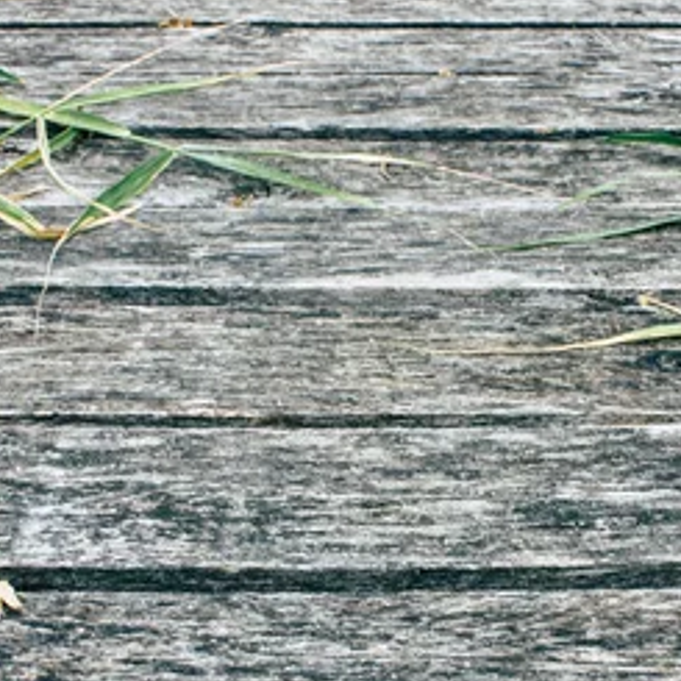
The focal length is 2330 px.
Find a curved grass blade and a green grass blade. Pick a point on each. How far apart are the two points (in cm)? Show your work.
Curved grass blade: at (271, 173), depth ~ 238.5 cm
Green grass blade: at (662, 223), depth ~ 235.0 cm
Gap in the image plane ~ 40.1 cm
Depth gap = 238.5 - 235.0 = 3.5 cm
Straight-line distance = sqrt(gap in the image plane**2 + depth gap**2) = sqrt(40.1**2 + 3.5**2) = 40.3 cm
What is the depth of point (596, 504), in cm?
200.8
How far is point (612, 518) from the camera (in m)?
1.993
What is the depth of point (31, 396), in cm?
213.5
